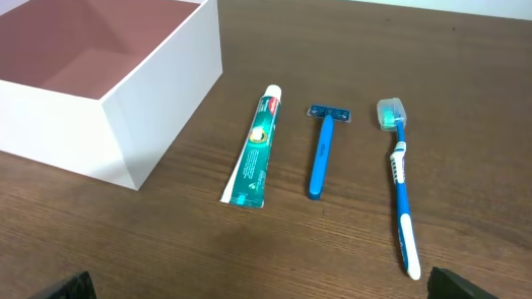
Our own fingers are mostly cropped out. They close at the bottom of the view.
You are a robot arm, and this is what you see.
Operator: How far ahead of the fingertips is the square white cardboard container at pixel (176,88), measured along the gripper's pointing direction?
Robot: 9 in.
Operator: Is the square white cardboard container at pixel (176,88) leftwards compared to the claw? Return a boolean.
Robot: True
